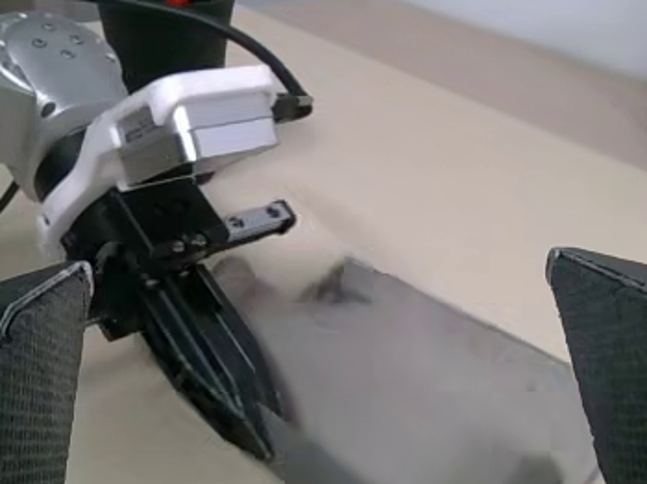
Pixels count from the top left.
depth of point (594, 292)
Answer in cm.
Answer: Depth: 9.4 centimetres.
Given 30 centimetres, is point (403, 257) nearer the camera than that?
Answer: No
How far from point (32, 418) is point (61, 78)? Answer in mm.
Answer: ~218 millimetres
